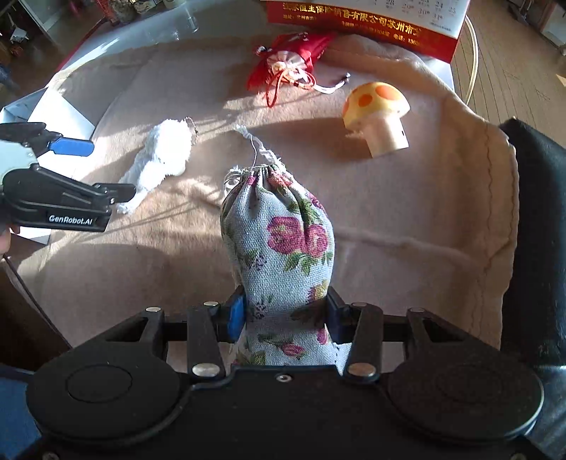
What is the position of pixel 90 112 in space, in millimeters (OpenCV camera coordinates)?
(-298, -183, 289)

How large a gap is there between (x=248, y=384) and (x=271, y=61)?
0.858ft

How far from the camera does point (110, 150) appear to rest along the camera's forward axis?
0.843 feet

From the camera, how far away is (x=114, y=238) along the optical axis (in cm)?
22.5

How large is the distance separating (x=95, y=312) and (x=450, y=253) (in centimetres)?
32.9

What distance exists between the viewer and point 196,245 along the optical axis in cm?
21.2

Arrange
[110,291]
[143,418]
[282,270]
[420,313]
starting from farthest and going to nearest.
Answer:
[110,291] > [282,270] > [420,313] > [143,418]

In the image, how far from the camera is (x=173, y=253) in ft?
0.698

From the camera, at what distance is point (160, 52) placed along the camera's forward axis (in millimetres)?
303

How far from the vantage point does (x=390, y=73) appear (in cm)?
22.9

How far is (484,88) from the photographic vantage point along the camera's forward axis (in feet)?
1.721

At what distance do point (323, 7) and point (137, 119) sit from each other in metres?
0.254

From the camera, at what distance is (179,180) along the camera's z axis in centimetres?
23.2

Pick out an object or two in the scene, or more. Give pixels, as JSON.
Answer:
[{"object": "wooden plank floor", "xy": [513, 71]}, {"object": "dark padded chair", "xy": [538, 219]}]

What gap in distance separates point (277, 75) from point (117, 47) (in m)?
0.424

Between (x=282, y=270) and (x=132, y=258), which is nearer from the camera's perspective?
(x=282, y=270)

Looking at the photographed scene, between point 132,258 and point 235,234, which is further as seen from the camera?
point 132,258

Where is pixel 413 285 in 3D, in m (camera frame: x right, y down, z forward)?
(0.097, 0.040, 0.181)
